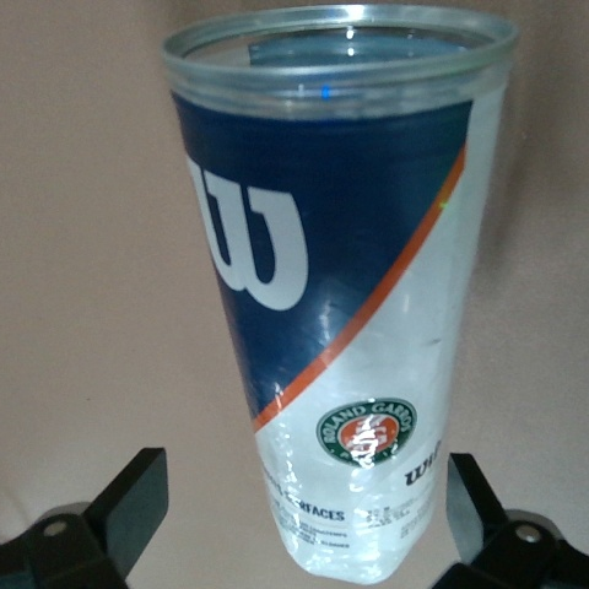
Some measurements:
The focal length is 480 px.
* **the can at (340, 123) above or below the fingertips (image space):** above
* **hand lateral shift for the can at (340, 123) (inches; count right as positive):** 0.4
